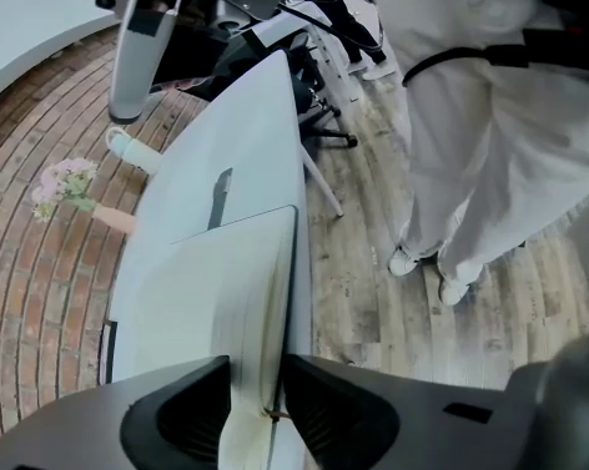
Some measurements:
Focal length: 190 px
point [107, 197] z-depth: 0.449 m
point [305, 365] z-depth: 0.076 m
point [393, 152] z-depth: 1.031 m
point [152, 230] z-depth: 0.344 m
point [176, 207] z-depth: 0.308 m
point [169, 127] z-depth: 0.720 m
